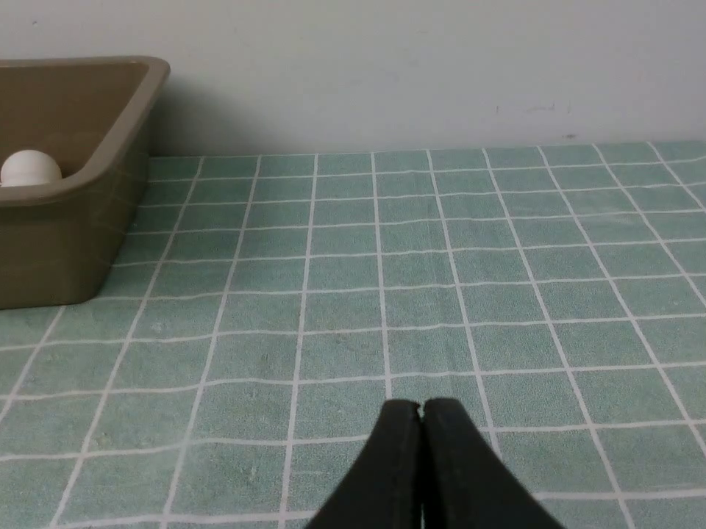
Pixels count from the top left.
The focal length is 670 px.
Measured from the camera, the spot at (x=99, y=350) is 37.9 cm away.
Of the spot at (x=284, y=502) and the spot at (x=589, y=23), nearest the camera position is the spot at (x=284, y=502).
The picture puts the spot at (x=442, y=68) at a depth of 54.7 cm.
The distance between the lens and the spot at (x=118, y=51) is 54.4 cm.
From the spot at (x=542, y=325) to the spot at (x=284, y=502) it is 17.6 cm.
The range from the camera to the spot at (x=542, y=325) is 37.5 cm.
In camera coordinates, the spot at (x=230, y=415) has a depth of 33.1 cm.
